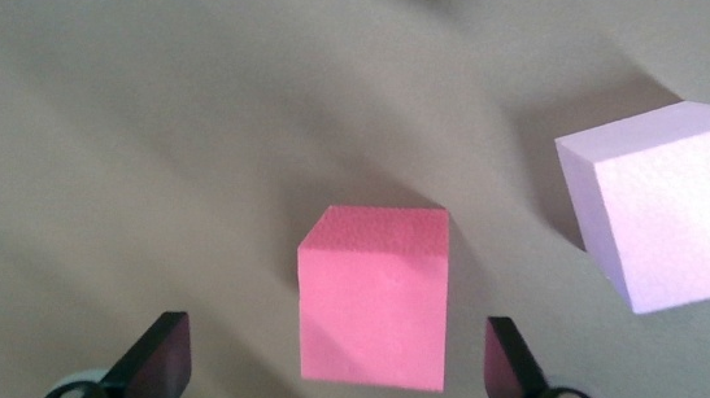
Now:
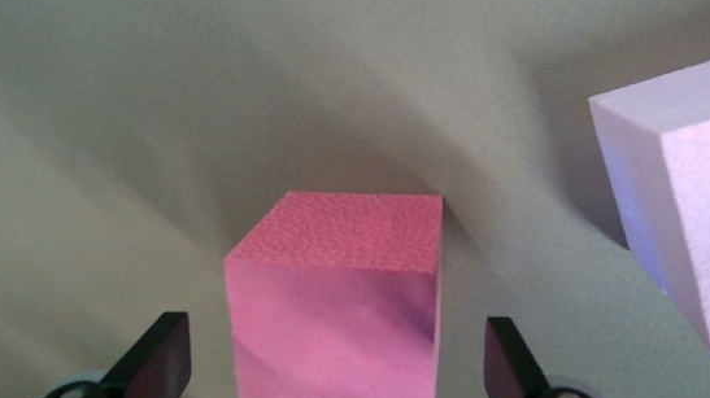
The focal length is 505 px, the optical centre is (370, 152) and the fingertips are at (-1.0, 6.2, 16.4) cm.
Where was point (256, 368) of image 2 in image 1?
[315, 331]
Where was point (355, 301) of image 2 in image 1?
[389, 279]
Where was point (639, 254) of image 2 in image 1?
[591, 253]
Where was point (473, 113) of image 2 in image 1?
[471, 148]
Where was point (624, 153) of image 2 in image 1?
[578, 178]
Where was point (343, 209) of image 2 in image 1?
[375, 217]
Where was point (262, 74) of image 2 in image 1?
[314, 116]
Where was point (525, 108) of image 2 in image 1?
[509, 145]
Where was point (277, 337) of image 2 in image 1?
[332, 306]
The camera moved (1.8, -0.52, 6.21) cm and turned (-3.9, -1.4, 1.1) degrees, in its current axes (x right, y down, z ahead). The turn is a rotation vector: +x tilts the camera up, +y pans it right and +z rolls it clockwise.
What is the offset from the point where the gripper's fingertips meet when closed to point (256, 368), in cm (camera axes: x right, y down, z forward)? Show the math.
Same point in image 1: (315, 331)
Lens distortion: small
Without the rotation = (315, 331) rotated by (3.9, 1.4, -1.1) degrees = (332, 294)
Disparity in x = 332 - 256 = 76 px
Pixels from centre = 332 - 370 = -38 px
Depth = (focal length * move right - pixels from centre * move ahead) / disparity = (505 * 1.8 - (-38) * 6.21) / 76 = (909 - (-235.98)) / 76 = 1144.98 / 76 = 15.1 cm
Right of the camera = (x - centre x) * depth / focal length = (256 - 370) * 15.1 / 505 = -3.4 cm
Down from the camera = (y - centre y) * depth / focal length = (368 - 152) * 15.1 / 505 = 6.5 cm
Offset = (right, down, depth) - fingertips = (-3.4, 6.5, 15.1) - (-1.0, 6.2, 16.4) = (-2.4, 0.3, -1.3) cm
Between the fingers? maybe
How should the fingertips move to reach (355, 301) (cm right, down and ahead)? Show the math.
Same point in image 1: (389, 279)
Lens distortion: small
Without the rotation = (389, 279) rotated by (3.9, 1.4, -1.1) degrees = (403, 243)
Disparity in y = 243 - 301 = -58 px
Pixels from centre = 243 - 152 = 91 px
Depth = (focal length * move down - pixels from centre * move ahead) / disparity = (505 * (-0.52) - 91 * 6.21) / (-58) = (-262.6 - 565.11) / (-58) = -827.71 / (-58) = 14.3 cm
Right of the camera = (x - centre x) * depth / focal length = (355 - 370) * 14.3 / 505 = -0.4 cm
Down from the camera = (y - centre y) * depth / focal length = (301 - 152) * 14.3 / 505 = 4.2 cm
Offset = (right, down, depth) - fingertips = (-0.4, 4.2, 14.3) - (-1.0, 6.2, 16.4) = (0.6, -2.0, -2.1) cm
Between the fingers? no
